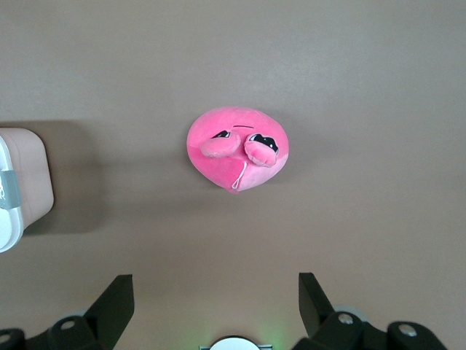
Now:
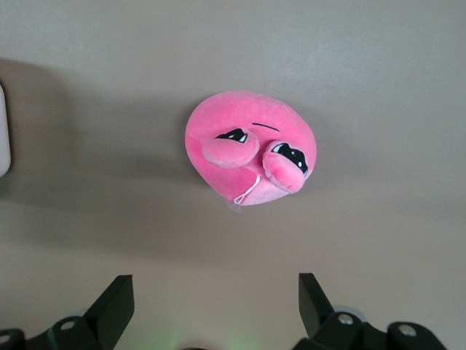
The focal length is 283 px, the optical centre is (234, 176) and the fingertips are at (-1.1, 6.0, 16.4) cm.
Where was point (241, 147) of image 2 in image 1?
[227, 140]
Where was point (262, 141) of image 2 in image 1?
[242, 136]
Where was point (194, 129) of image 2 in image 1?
[192, 140]
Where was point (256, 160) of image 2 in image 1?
[241, 150]
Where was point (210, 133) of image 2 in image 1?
[205, 139]
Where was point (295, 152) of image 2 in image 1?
[266, 138]
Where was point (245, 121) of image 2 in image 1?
[228, 125]
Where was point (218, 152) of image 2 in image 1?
[212, 146]
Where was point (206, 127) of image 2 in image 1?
[201, 136]
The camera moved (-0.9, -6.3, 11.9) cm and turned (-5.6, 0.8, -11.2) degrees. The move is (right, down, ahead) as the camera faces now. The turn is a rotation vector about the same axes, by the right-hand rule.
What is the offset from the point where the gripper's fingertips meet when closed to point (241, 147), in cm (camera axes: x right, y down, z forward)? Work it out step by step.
Match in image 1: (227, 140)
Lens distortion: small
With the camera's turn undone = (227, 140) rotated by (5.6, -0.8, 11.2) degrees = (233, 111)
Disparity in y = 111 - 147 = -36 px
Pixels from centre = 111 - 176 = -65 px
Depth = (focal length * move down - pixels from centre * move ahead) / disparity = (283 * (-6.3) - (-65) * 11.9) / (-36) = (-1782.9 - (-773.5)) / (-36) = -1009.4 / (-36) = 28.0 cm
Right of the camera = (x - centre x) * depth / focal length = (241 - 234) * 28.0 / 283 = 0.7 cm
Down from the camera = (y - centre y) * depth / focal length = (147 - 176) * 28.0 / 283 = -2.9 cm
From the fingertips = (right, down, depth) - fingertips = (0.7, -2.9, 28.0) - (-1.1, 6.0, 16.4) = (1.8, -8.9, 11.6) cm
Would closing now pinch that exact spot? no
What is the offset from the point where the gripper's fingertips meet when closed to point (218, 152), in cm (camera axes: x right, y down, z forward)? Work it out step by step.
Match in image 1: (212, 146)
Lens distortion: small
With the camera's turn undone = (212, 146) rotated by (5.6, -0.8, 11.2) degrees = (217, 114)
Disparity in y = 114 - 152 = -38 px
Pixels from centre = 114 - 176 = -62 px
Depth = (focal length * move down - pixels from centre * move ahead) / disparity = (283 * (-6.3) - (-62) * 11.9) / (-38) = (-1782.9 - (-737.8)) / (-38) = -1045.1 / (-38) = 27.5 cm
Right of the camera = (x - centre x) * depth / focal length = (218 - 234) * 27.5 / 283 = -1.6 cm
Down from the camera = (y - centre y) * depth / focal length = (152 - 176) * 27.5 / 283 = -2.3 cm
From the fingertips = (right, down, depth) - fingertips = (-1.6, -2.3, 27.5) - (-1.1, 6.0, 16.4) = (-0.5, -8.3, 11.1) cm
Would closing now pinch that exact spot? no
